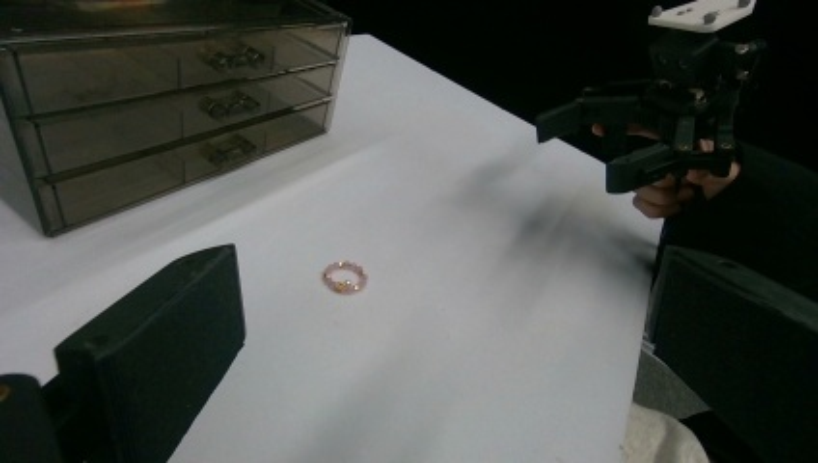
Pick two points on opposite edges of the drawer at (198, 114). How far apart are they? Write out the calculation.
Real size ≈ 21.6 cm
Edges: (25, 149), (330, 89)
Size in the image = sqrt((330 - 25)^2 + (149 - 89)^2) = 311 px
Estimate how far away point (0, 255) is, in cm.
21.4
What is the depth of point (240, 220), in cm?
28.4
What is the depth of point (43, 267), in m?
0.22
